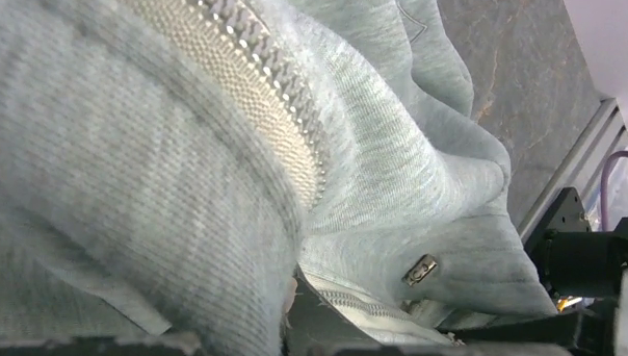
Depth check: is the point at (4,323) in front of the point at (279,182) from the camera's point of view?
no
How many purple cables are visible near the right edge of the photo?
There is one purple cable visible.
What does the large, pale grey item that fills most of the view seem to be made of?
Soft knitted fabric.
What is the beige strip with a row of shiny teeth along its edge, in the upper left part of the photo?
It is one side of a zipper.
